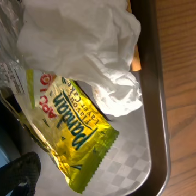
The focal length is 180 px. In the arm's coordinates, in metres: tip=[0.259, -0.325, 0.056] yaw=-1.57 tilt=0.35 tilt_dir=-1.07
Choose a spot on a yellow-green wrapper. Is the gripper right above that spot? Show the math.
Yellow-green wrapper: at (76, 128)
Spot straight below the gripper: (103, 124)
Offset right in the picture ~ -0.022 m
Offset up in the picture ~ 0.005 m (measured in the arm's xy plane; from this camera angle, the point appears below the landing spot)
Picture right, in the arm's axes = (cos(yaw), sin(yaw)) = (cos(-1.57), sin(-1.57)) = (0.001, -1.000)
Picture up, in the arm's axes = (-sin(yaw), cos(yaw)) = (1.000, 0.001)
Move = offset right * picture right + offset up * picture up = -0.022 * (0.001, -1.000) + 0.005 * (1.000, 0.001) = (0.005, 0.022) m
Target = tip + move = (0.259, -0.325) + (0.005, 0.022) = (0.264, -0.303) m
Length of the move = sqrt(0.005**2 + 0.022**2) = 0.023 m
Lined up (within 0.02 m)? 0.023 >= 0.02, so no
